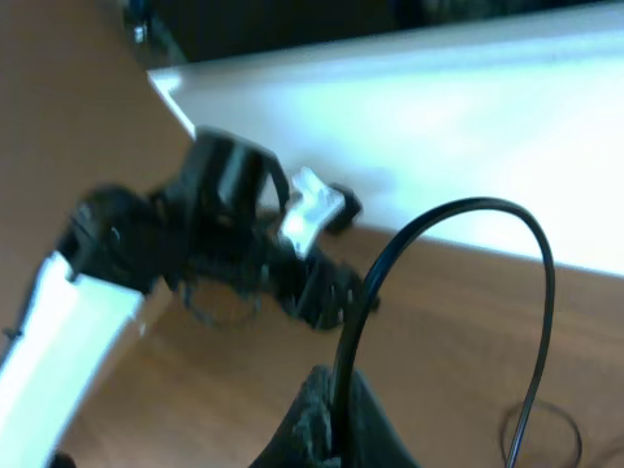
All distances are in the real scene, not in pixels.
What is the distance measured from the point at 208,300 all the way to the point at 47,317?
704 millimetres

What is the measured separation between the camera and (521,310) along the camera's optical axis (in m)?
0.64

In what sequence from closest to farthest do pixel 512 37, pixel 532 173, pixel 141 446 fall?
pixel 512 37 → pixel 532 173 → pixel 141 446

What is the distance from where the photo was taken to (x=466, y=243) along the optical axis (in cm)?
77.4

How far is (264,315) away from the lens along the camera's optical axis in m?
0.88

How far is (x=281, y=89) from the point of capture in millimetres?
728

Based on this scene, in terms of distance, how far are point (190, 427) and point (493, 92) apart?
2.432 ft

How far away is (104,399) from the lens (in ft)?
3.04

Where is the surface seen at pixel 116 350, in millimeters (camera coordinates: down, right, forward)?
(263, -441, 983)

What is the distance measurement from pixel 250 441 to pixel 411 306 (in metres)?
0.35

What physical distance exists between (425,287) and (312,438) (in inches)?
28.42

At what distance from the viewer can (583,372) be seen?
548 millimetres

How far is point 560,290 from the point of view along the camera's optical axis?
0.64m

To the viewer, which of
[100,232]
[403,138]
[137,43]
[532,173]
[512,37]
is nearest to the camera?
[100,232]

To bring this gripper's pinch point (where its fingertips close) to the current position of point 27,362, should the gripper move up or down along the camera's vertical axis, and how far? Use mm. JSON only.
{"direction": "down", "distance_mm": 51}

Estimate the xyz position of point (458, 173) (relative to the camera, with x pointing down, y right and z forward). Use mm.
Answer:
(-95, 230, 647)

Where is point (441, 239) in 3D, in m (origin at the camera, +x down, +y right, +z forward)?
(0.011, 0.253, 0.808)

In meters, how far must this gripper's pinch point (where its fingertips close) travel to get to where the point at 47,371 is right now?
0.28

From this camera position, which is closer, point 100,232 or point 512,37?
point 100,232

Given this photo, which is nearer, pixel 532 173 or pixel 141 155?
pixel 532 173

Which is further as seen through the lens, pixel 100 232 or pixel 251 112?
pixel 251 112

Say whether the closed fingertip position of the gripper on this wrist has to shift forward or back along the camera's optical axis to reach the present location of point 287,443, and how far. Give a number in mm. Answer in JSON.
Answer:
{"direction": "back", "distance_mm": 34}

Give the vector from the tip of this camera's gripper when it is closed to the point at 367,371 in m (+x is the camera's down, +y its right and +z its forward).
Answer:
(0.193, 0.086, 0.602)

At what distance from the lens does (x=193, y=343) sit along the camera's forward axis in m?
0.92

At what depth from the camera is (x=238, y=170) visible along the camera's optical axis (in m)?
0.35

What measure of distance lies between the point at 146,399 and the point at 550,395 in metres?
0.74

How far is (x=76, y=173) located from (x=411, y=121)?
665mm
